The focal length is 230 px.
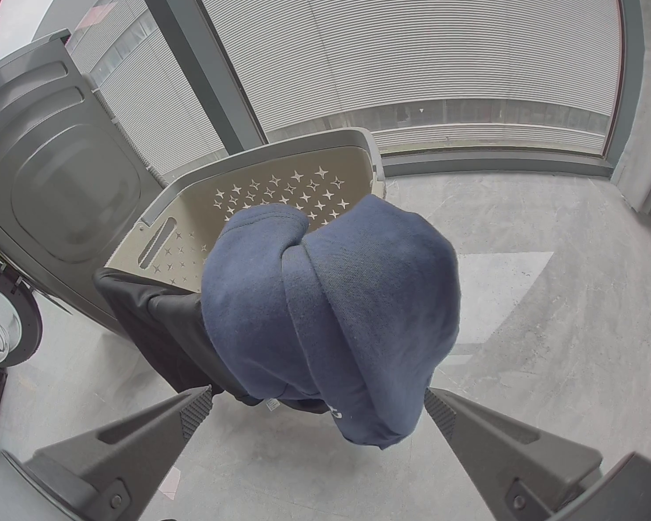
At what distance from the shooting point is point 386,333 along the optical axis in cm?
11.1

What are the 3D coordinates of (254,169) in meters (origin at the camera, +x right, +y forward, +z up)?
(-0.111, 0.342, 0.146)

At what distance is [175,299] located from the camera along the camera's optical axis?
19.8cm

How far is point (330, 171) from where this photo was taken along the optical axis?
32.0 centimetres

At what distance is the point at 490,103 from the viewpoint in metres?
0.590

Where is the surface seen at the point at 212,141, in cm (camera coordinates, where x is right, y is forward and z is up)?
(-44.7, 80.4, 48.7)

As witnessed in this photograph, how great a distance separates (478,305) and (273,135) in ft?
2.815

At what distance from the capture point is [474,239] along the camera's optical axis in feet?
1.759

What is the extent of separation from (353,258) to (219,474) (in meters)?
0.530

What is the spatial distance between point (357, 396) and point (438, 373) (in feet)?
1.071

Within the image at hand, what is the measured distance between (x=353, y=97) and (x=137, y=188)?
2.292ft

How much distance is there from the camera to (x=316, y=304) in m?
0.107

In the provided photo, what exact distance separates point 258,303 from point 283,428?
391 mm

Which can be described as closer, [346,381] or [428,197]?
[346,381]

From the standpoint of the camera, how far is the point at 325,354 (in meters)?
0.113

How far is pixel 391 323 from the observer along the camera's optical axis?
11.1 cm

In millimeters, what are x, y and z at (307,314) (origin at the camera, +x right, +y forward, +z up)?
(-9, 108, -26)

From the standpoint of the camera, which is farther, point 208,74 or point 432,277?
point 208,74

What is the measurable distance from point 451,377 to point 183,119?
3.800 feet

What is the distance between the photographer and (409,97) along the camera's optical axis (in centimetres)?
64.2

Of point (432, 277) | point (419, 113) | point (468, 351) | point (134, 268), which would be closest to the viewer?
point (432, 277)

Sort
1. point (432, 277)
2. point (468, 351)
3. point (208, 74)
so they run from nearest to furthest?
point (432, 277) → point (468, 351) → point (208, 74)

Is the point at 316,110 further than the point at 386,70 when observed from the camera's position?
Yes
